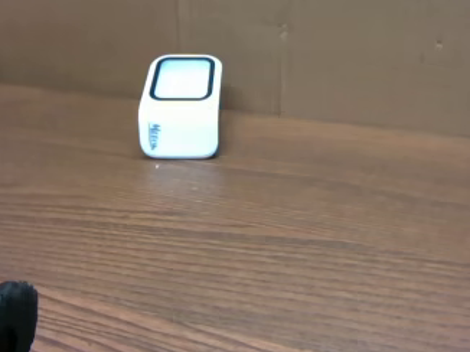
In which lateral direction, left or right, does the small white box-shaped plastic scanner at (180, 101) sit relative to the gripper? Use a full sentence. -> From the hand's current position, the small white box-shaped plastic scanner at (180, 101) is to the left.
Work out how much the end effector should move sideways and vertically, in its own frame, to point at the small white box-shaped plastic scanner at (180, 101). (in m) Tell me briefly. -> You'd move 0.092 metres to the left and 0.111 metres down.
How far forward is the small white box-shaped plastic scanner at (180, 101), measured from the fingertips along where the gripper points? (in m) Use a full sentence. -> For the fingertips to be even with the small white box-shaped plastic scanner at (180, 101), the arm must advance 0.421 metres.
